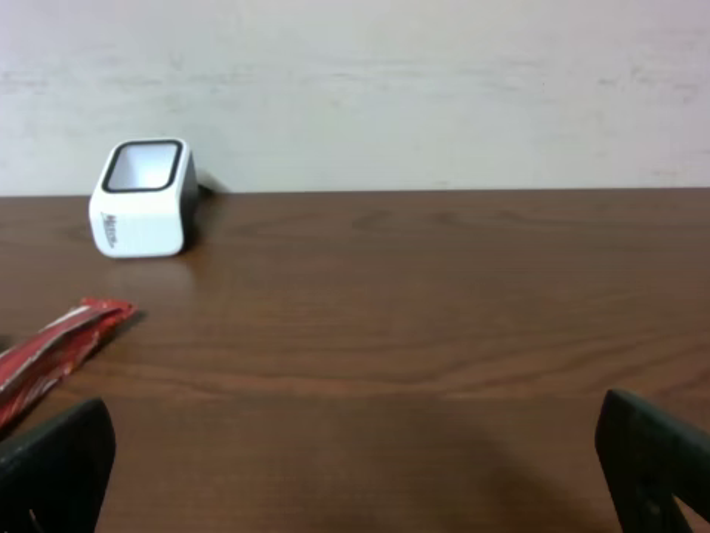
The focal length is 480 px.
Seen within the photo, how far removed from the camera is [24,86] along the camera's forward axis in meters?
0.548

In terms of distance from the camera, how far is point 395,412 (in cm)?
30.4

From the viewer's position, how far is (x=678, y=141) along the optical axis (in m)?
0.572

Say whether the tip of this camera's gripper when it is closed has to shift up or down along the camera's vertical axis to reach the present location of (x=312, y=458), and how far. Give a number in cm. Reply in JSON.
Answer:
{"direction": "down", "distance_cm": 7.6}

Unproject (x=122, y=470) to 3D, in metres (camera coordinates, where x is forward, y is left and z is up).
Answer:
(0.272, 0.134, -0.117)

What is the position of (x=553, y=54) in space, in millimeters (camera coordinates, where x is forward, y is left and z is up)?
(524, -218, 232)

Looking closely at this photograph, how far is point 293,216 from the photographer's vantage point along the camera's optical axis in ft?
1.805

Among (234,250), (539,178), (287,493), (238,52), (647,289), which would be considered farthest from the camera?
(539,178)

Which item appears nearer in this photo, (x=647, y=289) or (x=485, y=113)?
(x=647, y=289)

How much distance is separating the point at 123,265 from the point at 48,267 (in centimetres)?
7.6

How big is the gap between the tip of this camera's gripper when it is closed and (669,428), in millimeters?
56

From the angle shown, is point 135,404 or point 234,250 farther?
point 234,250

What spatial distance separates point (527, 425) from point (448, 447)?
2.05 inches

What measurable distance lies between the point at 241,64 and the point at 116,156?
0.558 feet

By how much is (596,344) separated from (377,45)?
37.4 centimetres

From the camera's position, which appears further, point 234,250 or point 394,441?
point 234,250

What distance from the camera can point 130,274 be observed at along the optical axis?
0.453 meters

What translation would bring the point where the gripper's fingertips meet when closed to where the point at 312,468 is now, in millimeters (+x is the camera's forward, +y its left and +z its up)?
(176, 22, -80)

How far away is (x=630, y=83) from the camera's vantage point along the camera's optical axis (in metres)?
0.539

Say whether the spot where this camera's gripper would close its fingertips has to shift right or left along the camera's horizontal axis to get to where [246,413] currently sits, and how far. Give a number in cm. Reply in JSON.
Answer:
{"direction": "left", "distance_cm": 6.8}

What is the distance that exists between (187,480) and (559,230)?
1.403ft

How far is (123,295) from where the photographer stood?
1.390 ft

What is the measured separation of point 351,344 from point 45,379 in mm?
211

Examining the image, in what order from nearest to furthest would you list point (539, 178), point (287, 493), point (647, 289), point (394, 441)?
point (287, 493) → point (394, 441) → point (647, 289) → point (539, 178)

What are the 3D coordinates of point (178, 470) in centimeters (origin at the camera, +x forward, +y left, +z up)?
(27.1, 10.1, -11.6)

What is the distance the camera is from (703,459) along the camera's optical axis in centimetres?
7.0

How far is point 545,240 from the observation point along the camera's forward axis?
0.491m
